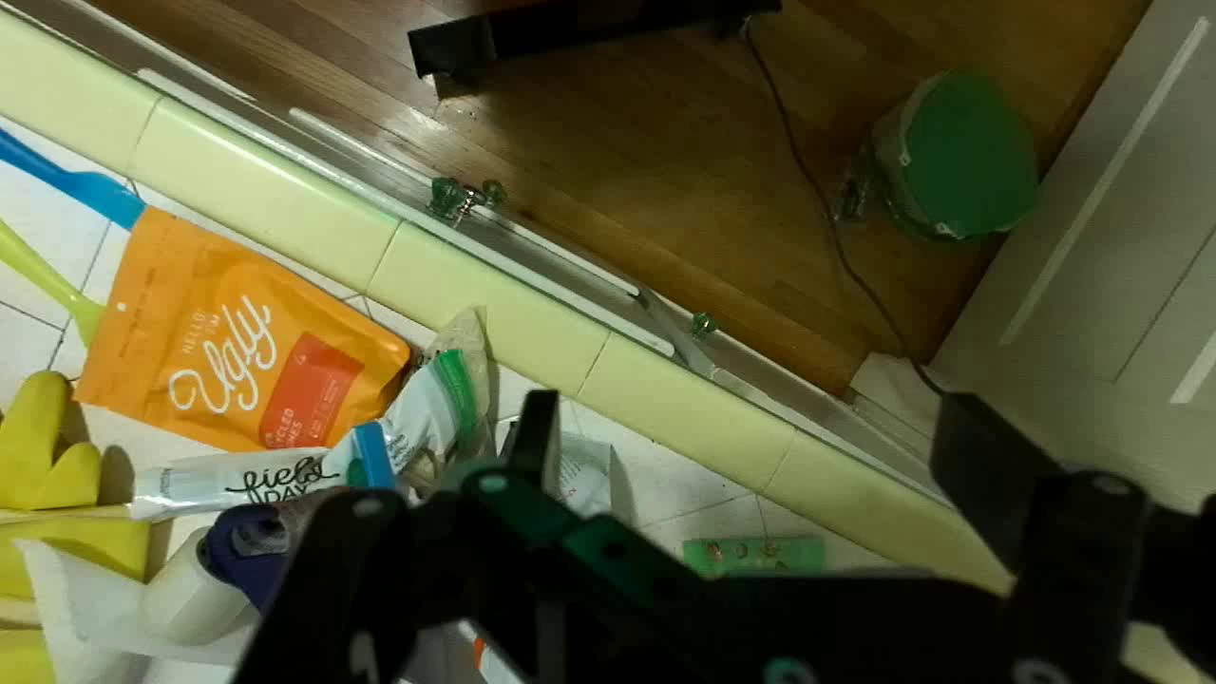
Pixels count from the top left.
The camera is 459 millimeters above the counter.
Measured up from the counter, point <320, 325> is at 26 millimeters.
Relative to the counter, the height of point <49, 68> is 0 millimeters.
